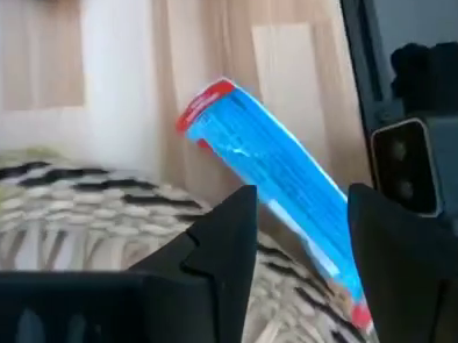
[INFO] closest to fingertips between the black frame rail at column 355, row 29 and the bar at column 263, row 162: bar
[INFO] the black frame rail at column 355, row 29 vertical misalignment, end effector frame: up 39 mm
